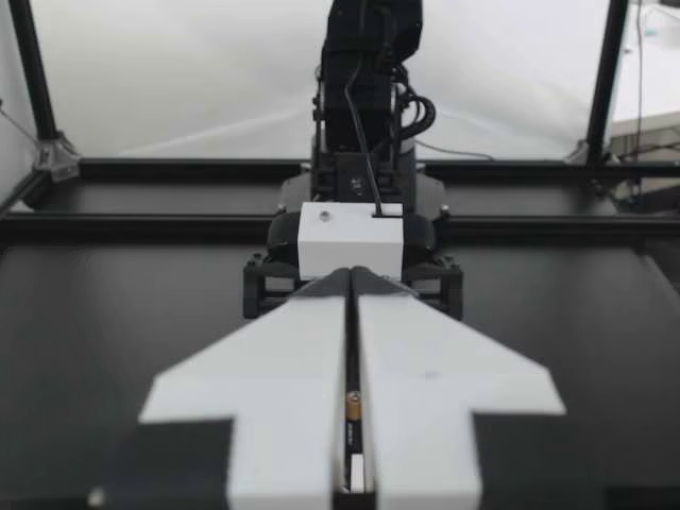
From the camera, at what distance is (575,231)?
78.4 centimetres

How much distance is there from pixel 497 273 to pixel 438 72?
0.350 meters

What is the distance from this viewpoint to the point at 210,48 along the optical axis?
0.919 meters

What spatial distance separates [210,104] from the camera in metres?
0.957

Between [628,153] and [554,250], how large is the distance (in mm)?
377

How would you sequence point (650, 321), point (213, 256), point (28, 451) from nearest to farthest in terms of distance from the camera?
point (28, 451)
point (650, 321)
point (213, 256)

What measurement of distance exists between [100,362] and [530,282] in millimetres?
423

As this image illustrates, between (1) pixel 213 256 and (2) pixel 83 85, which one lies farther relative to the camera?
(2) pixel 83 85

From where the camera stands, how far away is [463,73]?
3.073 ft

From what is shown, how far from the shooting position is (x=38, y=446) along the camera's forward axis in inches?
20.02

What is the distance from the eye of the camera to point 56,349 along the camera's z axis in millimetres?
611

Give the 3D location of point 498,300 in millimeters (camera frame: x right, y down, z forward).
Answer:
(137, 49, 673)

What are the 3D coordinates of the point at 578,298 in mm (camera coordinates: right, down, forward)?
(216, 47, 674)

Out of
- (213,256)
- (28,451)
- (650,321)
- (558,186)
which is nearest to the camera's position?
(28,451)

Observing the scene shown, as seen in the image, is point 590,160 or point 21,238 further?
point 590,160

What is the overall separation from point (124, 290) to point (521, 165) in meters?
0.542

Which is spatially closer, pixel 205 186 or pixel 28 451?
pixel 28 451

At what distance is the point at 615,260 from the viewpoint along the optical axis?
737 millimetres

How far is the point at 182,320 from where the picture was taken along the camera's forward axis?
64.8cm

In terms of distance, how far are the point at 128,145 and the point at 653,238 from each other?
2.349 feet

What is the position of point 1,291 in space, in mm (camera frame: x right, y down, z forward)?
(-369, 42, 695)

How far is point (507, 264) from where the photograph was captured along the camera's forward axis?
2.406 ft

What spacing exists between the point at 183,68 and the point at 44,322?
432 millimetres
